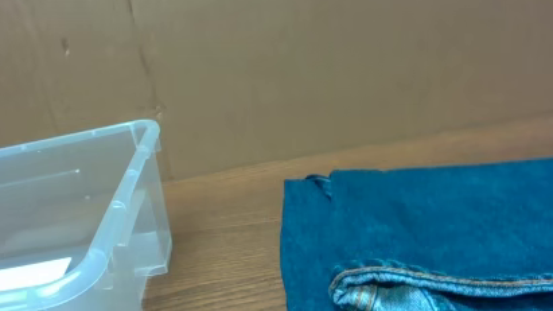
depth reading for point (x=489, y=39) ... 60.7 centimetres
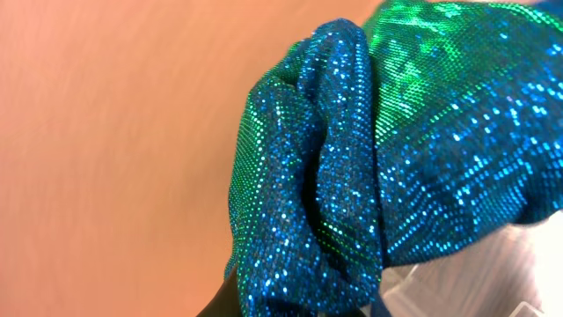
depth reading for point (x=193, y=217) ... 42.4 centimetres
